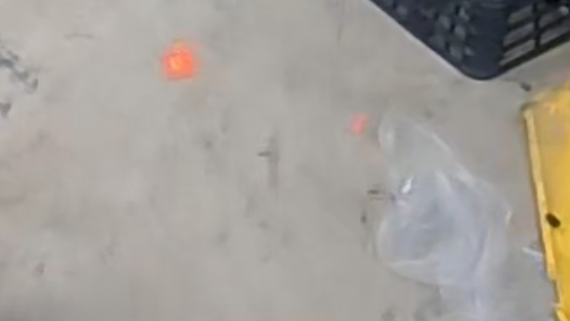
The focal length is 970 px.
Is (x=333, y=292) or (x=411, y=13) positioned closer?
(x=333, y=292)

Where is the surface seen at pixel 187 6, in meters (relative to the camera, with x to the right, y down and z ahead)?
(-0.168, -0.267, 1.670)

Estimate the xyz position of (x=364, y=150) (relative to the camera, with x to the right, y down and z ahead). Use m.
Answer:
(0.117, -0.016, 1.428)

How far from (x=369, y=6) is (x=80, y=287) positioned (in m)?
0.733

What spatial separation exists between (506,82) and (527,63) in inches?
2.46

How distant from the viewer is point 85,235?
1294 millimetres

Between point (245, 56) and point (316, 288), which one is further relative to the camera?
point (245, 56)

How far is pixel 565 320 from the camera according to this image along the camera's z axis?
1202mm

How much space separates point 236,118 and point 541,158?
0.452 meters

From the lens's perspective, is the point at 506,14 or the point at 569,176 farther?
the point at 506,14

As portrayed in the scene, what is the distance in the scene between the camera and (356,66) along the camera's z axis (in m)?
1.557

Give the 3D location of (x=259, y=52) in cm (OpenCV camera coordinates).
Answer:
(-4.3, -17.6, 158.4)

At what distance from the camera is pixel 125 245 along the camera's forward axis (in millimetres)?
1282

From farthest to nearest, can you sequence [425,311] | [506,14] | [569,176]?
[506,14], [569,176], [425,311]

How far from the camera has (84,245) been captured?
4.200ft

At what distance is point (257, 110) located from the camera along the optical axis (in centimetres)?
148.7

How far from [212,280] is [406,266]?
0.256m

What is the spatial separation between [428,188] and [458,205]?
0.164 feet

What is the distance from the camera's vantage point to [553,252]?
4.225 ft

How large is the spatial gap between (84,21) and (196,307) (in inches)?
25.18

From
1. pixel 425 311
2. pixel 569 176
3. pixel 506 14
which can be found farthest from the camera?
pixel 506 14

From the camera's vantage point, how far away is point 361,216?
134.5 cm

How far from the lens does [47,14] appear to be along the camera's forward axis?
164.9 centimetres
